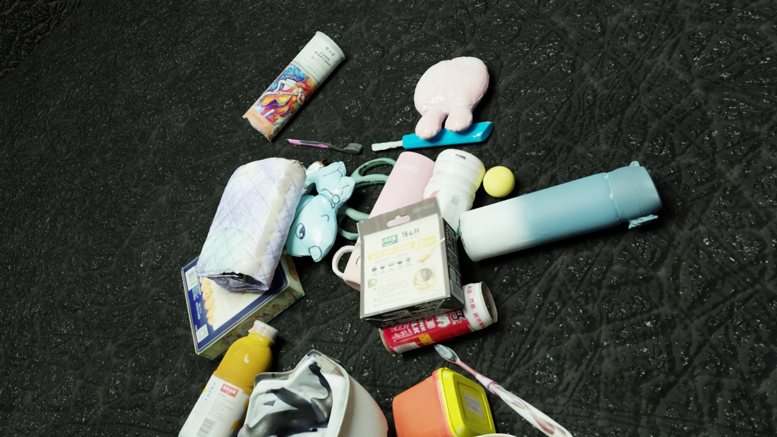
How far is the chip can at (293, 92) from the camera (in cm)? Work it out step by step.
Edge pixels: (333, 41), (255, 129)
Actual span across the line of sight ≈ 22.1 cm
Span in pixels = sqrt((333 - 255)^2 + (129 - 41)^2) = 118 px
Focal length ≈ 560 px
Distance from the camera = focal length * actual span / span in pixels = 560 * 22.1 / 118 = 104.9 cm
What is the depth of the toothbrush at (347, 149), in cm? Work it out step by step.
Edge pixels: (289, 143), (363, 147)
Actual span across the line of sight ≈ 12.8 cm
Span in pixels = sqrt((363 - 289)^2 + (147 - 143)^2) = 74 px
Distance from the camera = focal length * actual span / span in pixels = 560 * 12.8 / 74 = 96.9 cm
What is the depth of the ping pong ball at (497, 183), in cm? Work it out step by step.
Edge pixels: (482, 181), (515, 181)
Actual span across the line of sight ≈ 4.2 cm
Span in pixels = 515 - 482 = 33 px
Distance from the camera = focal length * actual span / span in pixels = 560 * 4.2 / 33 = 71.3 cm
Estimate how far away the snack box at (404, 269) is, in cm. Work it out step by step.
Edge pixels: (413, 203), (413, 320)
Actual span across the line of sight ≈ 13.8 cm
Span in pixels = 320 - 203 = 117 px
Distance from the camera = focal length * actual span / span in pixels = 560 * 13.8 / 117 = 66.1 cm
